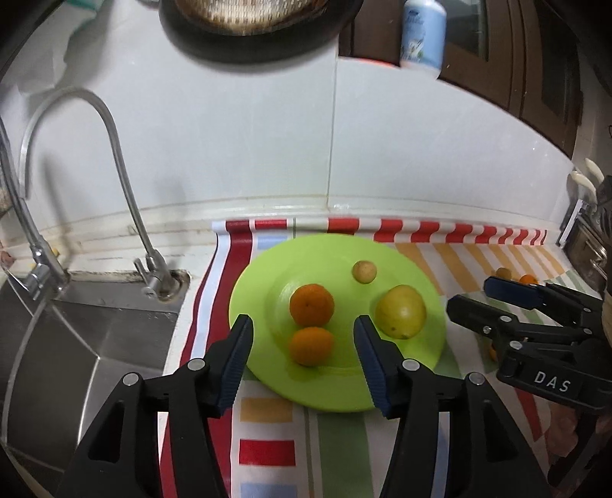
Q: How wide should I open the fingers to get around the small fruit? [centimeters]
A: 2.7cm
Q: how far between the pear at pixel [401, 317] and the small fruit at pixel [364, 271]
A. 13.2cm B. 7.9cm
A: B
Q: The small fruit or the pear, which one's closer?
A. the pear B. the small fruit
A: A
